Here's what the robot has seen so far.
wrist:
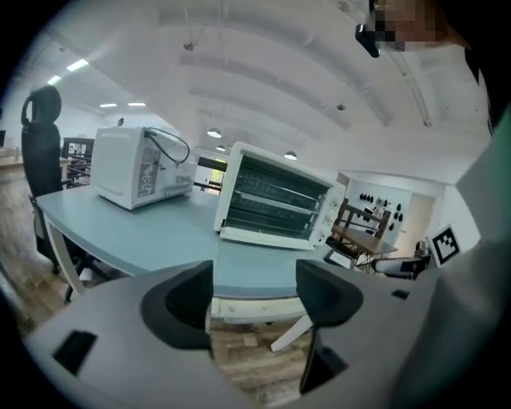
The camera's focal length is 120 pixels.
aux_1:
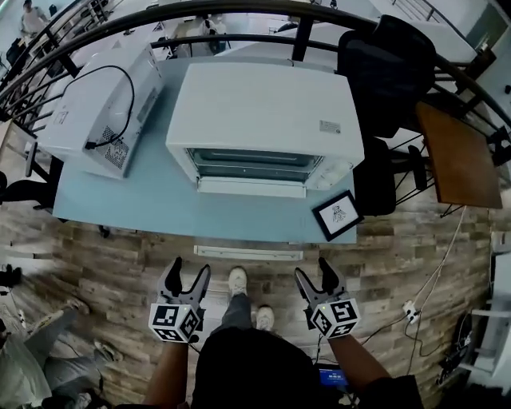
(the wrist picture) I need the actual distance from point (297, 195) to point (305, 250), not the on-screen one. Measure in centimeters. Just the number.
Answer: 19.9
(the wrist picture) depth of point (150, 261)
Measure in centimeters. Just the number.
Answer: 16.2
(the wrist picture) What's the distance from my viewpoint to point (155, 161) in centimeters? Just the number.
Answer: 30.1
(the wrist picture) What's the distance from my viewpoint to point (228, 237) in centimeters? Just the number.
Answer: 30.8
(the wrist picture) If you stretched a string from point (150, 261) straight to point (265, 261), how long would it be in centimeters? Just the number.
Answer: 24.6
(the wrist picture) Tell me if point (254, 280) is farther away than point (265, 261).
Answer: no
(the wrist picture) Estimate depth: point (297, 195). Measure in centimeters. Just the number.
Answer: 38.2
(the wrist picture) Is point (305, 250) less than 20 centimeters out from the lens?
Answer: no
